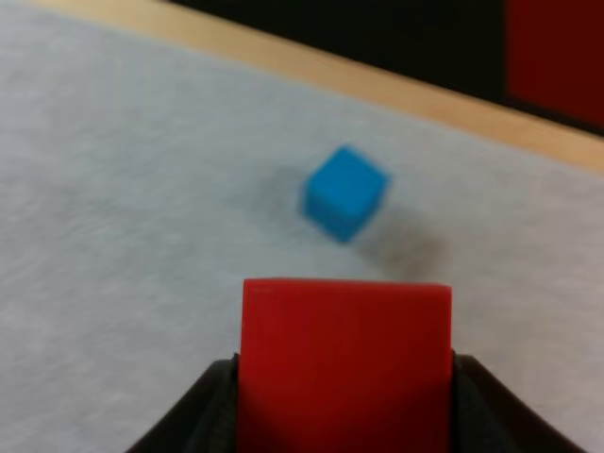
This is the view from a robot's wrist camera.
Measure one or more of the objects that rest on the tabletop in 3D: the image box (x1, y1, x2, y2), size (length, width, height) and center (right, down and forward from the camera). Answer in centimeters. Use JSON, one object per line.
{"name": "blue cube", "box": [304, 146, 389, 243], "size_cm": [4.3, 4.2, 4.1], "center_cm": [2.8, -1.7, 37.3]}

